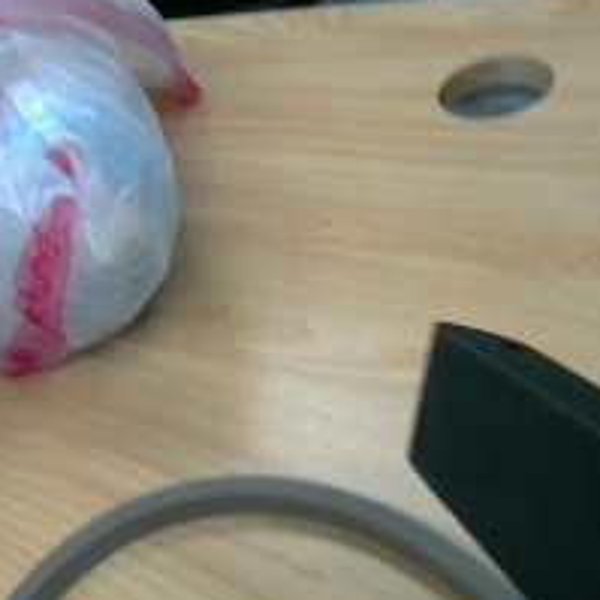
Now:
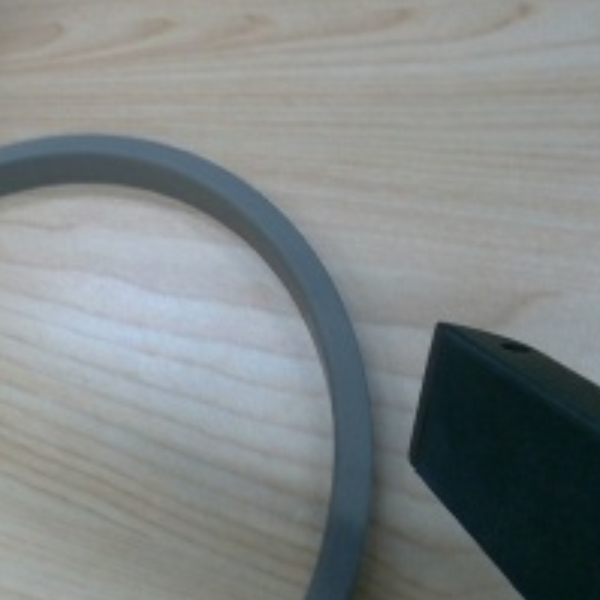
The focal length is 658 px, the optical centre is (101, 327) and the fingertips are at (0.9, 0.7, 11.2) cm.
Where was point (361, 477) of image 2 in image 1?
out of view
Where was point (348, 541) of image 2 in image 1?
out of view
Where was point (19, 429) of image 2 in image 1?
out of view
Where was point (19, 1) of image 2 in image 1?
[263, 284]
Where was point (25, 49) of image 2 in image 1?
[269, 343]
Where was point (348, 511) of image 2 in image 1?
out of view
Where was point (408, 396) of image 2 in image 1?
out of view
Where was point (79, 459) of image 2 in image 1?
out of view
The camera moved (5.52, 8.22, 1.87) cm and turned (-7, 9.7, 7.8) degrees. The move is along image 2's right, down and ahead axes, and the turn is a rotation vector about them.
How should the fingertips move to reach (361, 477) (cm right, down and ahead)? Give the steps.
Same point in image 1: out of view, so can't triangulate
Depth: about 14.4 cm
Right of the camera = (x - centre x) * depth / focal length = (361 - 101) * 14.4 / 658 = 5.7 cm
Down from the camera = (y - centre y) * depth / focal length = (477 - 327) * 14.4 / 658 = 3.3 cm
From the fingertips = (right, down, depth) - fingertips = (5.7, 3.3, 14.4) - (0.9, 0.7, 11.2) = (4.8, 2.6, 3.2) cm
Between the fingers? no
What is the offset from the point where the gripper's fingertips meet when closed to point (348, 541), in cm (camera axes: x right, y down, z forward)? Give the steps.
Same point in image 1: out of view, so can't triangulate
Depth: about 13.8 cm
Right of the camera = (x - centre x) * depth / focal length = (348 - 101) * 13.8 / 658 = 5.2 cm
Down from the camera = (y - centre y) * depth / focal length = (541 - 327) * 13.8 / 658 = 4.5 cm
From the fingertips = (right, down, depth) - fingertips = (5.2, 4.5, 13.8) - (0.9, 0.7, 11.2) = (4.3, 3.8, 2.6) cm
Between the fingers? no
